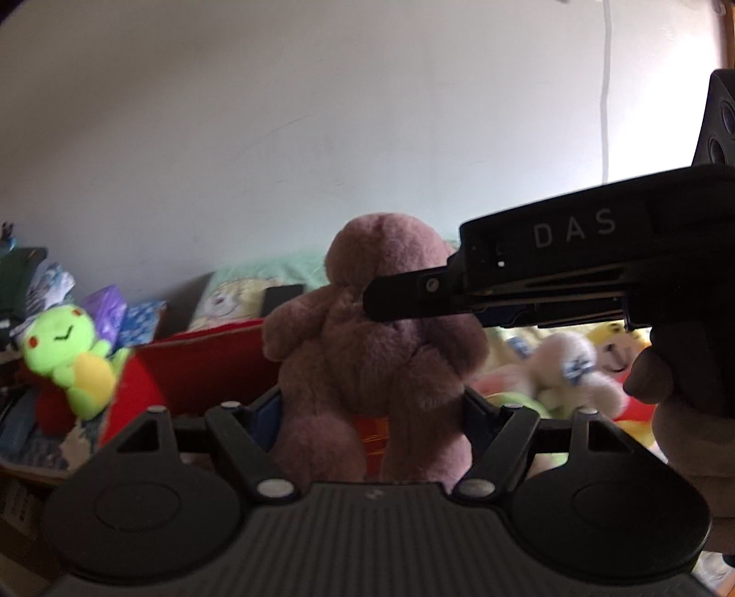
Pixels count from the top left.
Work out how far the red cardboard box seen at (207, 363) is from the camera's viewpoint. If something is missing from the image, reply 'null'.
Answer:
29.4 cm.
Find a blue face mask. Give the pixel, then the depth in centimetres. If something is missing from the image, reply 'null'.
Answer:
null
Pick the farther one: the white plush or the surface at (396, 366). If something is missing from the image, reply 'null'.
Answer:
The white plush, it's more distant.
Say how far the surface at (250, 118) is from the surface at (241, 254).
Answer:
27.1 cm or so.
